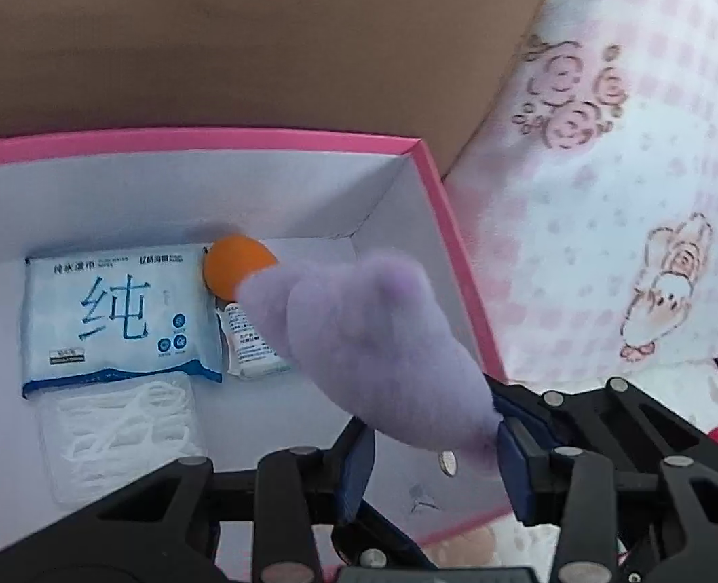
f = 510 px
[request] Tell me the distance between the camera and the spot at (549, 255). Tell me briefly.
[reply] The depth is 31.1 cm.
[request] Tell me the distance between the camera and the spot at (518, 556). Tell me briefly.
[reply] The depth is 30.0 cm.
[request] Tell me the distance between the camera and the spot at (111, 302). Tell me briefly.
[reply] The depth is 26.6 cm.
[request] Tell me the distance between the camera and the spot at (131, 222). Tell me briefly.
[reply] The depth is 27.5 cm.
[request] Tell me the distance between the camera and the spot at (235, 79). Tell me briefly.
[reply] The depth is 22.1 cm.
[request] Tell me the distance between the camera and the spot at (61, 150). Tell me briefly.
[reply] The depth is 20.7 cm.
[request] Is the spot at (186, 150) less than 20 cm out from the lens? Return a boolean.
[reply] false
